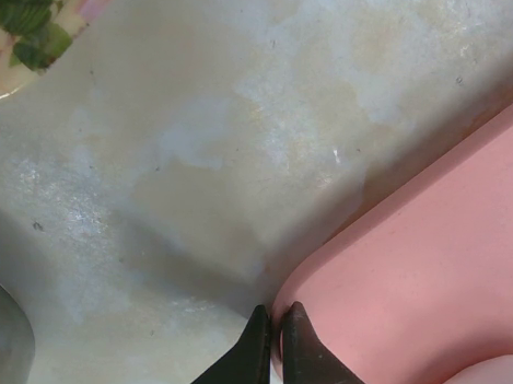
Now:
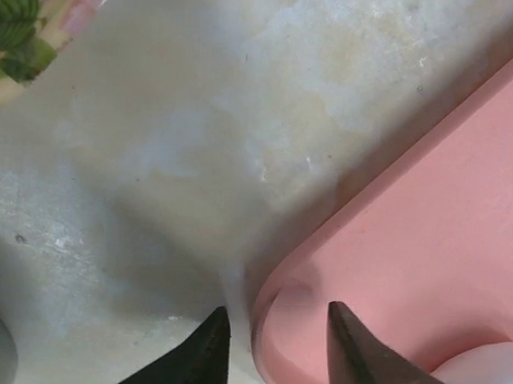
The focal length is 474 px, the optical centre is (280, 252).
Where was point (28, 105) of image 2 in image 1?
[46, 91]
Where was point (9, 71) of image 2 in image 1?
[23, 58]
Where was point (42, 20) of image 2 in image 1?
[58, 3]
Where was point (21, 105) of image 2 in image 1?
[38, 91]
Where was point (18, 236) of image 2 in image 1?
[35, 224]
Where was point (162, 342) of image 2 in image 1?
[179, 334]
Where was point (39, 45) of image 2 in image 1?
[55, 30]
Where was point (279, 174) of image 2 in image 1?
[304, 167]
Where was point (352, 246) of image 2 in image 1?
[378, 244]
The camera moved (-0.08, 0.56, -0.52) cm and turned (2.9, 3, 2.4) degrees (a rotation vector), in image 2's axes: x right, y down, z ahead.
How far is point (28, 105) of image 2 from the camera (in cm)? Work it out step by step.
In image 1: (46, 91)
Lens distortion: small
Without the rotation = (46, 91) rotated by (-2.9, -3, -2.4) degrees = (12, 124)
Parallax in y = 124 − 105 = 19 px
Pixels from centre = 124 − 252 = -128 px
Depth = (focal length × move down − pixels from centre × move ahead) ÷ parallax = (474 × 0.56 − (-128) × (-0.52)) ÷ 19 = (265.44 − 66.56) ÷ 19 = 198.88 ÷ 19 = 10.5 cm
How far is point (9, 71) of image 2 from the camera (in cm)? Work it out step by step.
In image 1: (23, 58)
Lens distortion: small
Without the rotation = (23, 58) rotated by (-2.9, -3, -2.4) degrees = (-12, 91)
Parallax in x = -12 − 9 = -21 px
Pixels from centre = -12 − 280 = -292 px
Depth = (focal length × move right − pixels from centre × move ahead) ÷ parallax = (474 × (-0.08) − (-292) × (-0.52)) ÷ (-21) = (-37.92 − 151.84) ÷ (-21) = -189.76 ÷ (-21) = 9.0 cm
